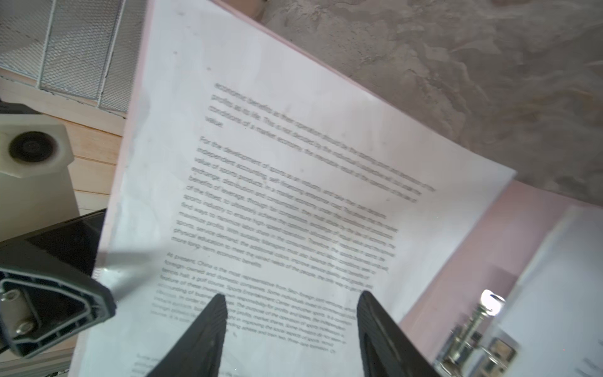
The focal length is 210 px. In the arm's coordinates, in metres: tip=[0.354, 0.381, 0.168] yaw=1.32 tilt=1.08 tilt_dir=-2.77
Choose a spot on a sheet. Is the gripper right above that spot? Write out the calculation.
Sheet: at (290, 198)
Going straight down, the gripper lands at: (381, 287)
Error right in the picture ≈ -0.016 m
Error up in the picture ≈ 0.053 m
Picture right, in the arm's axes = (cos(yaw), sin(yaw)) = (cos(1.32), sin(1.32)) = (0.248, 0.969)
Picture up, in the arm's axes = (-sin(yaw), cos(yaw)) = (-0.969, 0.248)
Move = error right × picture right + error up × picture up = -0.016 × (0.248, 0.969) + 0.053 × (-0.969, 0.248) = (-0.055, -0.002) m
New position = tip + move = (0.354, 0.381) + (-0.055, -0.002) = (0.299, 0.379) m
Length of the move = √((-0.055)² + (-0.002)²) = 0.055 m
Lined up (within 0.02 m)? 0.055 ≥ 0.02, so no
